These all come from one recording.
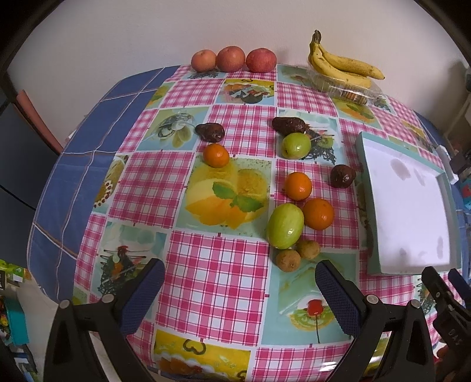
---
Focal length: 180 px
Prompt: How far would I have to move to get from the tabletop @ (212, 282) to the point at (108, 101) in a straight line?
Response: 59.5 cm

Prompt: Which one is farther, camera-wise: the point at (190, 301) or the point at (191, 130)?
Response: The point at (191, 130)

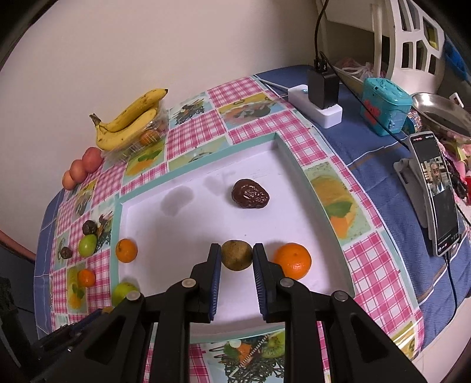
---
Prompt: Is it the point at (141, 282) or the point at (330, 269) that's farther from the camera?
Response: The point at (141, 282)

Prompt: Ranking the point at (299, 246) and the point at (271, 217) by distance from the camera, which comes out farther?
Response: The point at (271, 217)

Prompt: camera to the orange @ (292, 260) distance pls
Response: 15.3 cm

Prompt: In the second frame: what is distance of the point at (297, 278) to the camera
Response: 15.1 cm

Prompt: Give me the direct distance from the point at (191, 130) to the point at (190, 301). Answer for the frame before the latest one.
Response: 26.2 cm

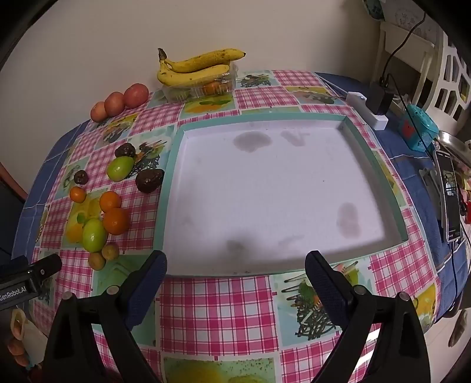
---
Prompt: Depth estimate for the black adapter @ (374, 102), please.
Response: 24.4 cm

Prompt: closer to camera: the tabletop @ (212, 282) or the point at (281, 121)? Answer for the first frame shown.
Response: The tabletop @ (212, 282)

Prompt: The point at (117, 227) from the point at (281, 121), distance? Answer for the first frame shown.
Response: 29.6 cm

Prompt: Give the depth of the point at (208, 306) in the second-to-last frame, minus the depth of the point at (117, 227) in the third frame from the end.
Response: -15.5 cm

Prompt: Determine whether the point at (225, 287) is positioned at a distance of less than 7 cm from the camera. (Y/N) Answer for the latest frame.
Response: N

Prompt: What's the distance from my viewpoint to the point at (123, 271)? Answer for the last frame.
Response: 18.8 cm

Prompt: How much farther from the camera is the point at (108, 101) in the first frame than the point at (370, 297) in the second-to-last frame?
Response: 25.1 cm

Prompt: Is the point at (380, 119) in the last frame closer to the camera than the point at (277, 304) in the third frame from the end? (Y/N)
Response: N

